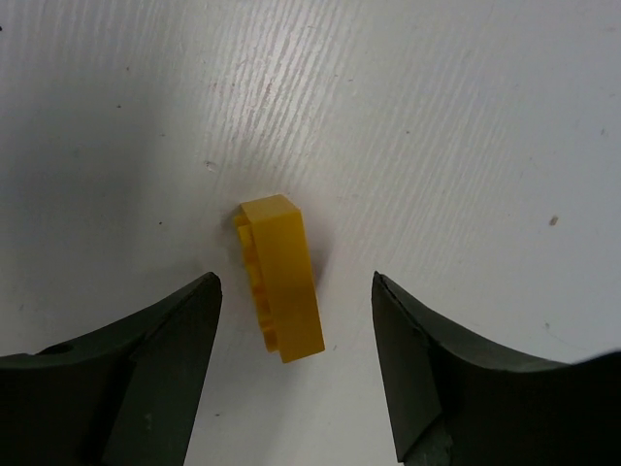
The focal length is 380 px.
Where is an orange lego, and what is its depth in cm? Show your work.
Pixel: (280, 290)
Edge pixels: (249, 286), (312, 270)
Size in the image = √((312 − 249)² + (286 − 270)²) = 65 px
Actual size ≈ 2.6 cm
Depth = focal length × actual size ÷ size in the image = 380 × 2.6 ÷ 65 = 15.2 cm
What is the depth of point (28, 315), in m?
0.153
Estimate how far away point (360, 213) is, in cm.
18.4
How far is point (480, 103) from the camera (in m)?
0.185
